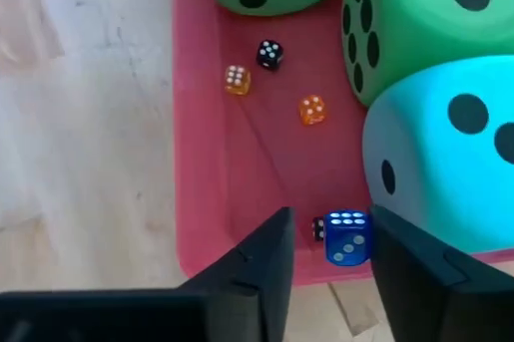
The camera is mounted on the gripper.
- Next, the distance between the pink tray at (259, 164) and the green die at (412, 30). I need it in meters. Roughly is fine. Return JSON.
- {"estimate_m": 0.11}
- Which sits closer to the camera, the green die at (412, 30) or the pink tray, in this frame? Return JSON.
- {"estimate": "green die"}
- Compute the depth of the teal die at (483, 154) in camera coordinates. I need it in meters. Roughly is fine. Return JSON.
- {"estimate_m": 0.13}
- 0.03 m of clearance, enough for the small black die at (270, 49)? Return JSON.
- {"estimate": true}
